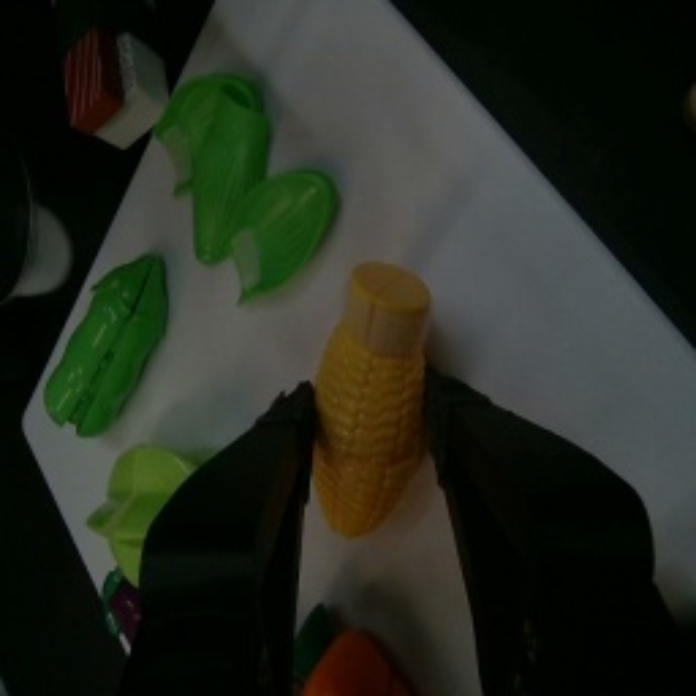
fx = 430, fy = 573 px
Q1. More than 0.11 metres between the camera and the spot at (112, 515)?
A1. Yes.

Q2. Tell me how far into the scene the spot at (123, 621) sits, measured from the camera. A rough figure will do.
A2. Around 0.19 metres.

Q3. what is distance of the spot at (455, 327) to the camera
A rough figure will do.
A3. Around 0.16 metres.

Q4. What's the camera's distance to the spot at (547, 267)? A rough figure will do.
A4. Around 0.14 metres.

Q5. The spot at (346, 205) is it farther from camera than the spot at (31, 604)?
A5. No.

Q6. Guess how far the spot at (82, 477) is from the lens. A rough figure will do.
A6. Around 0.24 metres.

